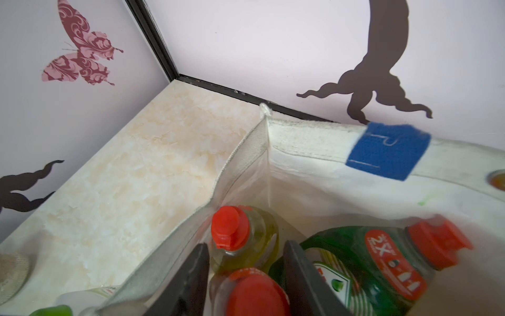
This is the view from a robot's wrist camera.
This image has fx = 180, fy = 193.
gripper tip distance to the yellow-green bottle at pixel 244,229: 0.03m
